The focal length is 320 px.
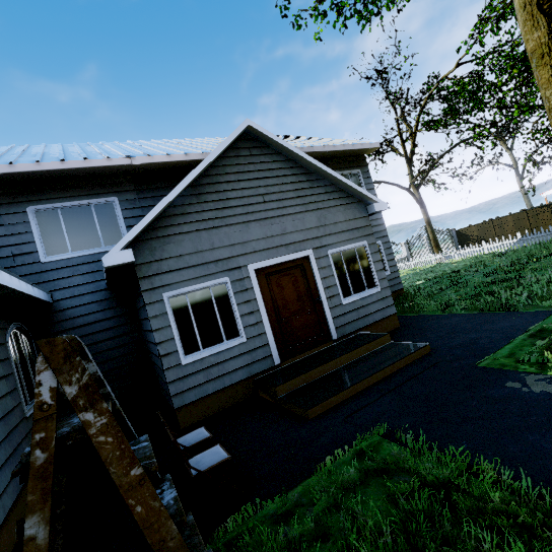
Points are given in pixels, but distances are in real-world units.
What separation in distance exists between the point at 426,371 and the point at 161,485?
473 cm

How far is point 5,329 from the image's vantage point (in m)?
5.78

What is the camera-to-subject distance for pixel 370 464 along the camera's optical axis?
340 centimetres

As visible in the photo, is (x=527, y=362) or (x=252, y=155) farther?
(x=252, y=155)

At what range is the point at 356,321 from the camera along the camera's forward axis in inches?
321

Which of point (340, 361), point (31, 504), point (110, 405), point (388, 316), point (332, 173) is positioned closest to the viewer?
point (31, 504)

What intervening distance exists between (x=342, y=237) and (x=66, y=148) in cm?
974

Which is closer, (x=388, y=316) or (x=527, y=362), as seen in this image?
(x=527, y=362)

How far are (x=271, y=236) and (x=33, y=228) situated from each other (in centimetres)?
577

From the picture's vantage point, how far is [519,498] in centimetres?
261

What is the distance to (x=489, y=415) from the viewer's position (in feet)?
12.4

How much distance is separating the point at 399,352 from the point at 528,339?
2178mm

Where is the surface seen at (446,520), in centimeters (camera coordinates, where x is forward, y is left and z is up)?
(262, -139, -198)

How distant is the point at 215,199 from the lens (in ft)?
22.8

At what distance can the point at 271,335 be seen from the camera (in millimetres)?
7064

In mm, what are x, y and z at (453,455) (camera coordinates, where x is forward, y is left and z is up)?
(3321, -1827, -1839)

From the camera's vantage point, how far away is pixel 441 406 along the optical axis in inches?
168

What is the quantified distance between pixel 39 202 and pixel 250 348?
6.36m

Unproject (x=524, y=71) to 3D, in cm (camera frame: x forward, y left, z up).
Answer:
(1302, -1027, 848)

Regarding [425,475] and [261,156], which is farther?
[261,156]

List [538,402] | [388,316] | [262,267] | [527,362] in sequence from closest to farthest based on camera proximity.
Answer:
[538,402] → [527,362] → [262,267] → [388,316]

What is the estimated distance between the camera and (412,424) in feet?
13.3

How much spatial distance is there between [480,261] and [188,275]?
16.6m
